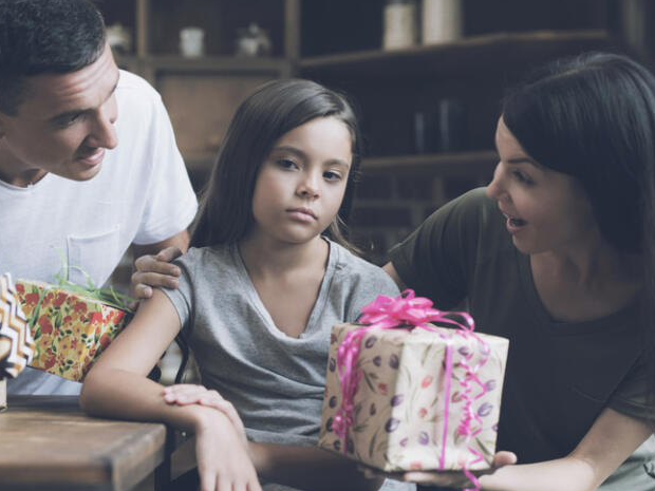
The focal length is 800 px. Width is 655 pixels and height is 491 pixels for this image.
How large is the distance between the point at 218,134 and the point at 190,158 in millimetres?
145

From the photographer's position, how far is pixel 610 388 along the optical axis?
124 centimetres

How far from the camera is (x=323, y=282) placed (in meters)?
1.28

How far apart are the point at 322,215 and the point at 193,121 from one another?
1738 millimetres

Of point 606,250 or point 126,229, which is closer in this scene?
point 606,250

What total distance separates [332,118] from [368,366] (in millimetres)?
449

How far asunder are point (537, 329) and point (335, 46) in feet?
6.19

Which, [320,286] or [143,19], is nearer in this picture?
[320,286]

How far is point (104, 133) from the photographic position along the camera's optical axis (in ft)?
3.92

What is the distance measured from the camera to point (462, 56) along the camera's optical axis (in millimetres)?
2655

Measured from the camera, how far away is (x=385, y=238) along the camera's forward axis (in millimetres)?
2940

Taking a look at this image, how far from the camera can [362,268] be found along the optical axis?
4.31 feet

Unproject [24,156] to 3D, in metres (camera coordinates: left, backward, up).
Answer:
(0.48, -1.24, 0.14)

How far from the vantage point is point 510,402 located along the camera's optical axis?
4.30 feet

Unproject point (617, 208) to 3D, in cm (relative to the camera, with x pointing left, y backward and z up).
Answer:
(-42, -120, 5)

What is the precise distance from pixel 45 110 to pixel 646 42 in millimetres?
1738

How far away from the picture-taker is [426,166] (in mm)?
2630

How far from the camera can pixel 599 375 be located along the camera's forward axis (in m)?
1.25

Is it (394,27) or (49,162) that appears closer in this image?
(49,162)

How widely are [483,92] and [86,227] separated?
182 centimetres

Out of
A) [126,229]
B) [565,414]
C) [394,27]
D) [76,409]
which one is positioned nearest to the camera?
[76,409]

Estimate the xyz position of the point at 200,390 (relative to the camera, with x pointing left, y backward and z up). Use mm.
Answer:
(164, -1019, -187)

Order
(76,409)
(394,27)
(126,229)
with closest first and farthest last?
(76,409), (126,229), (394,27)
